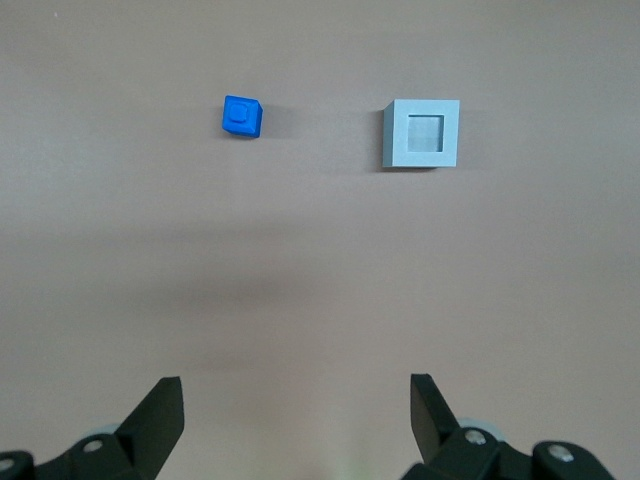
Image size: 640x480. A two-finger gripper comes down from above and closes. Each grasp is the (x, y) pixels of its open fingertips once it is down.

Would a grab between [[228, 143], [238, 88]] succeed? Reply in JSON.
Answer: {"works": true}

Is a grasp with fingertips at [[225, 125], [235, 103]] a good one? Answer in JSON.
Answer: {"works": false, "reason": "too_narrow"}

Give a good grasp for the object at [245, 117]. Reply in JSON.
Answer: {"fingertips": [[220, 114], [267, 121]]}

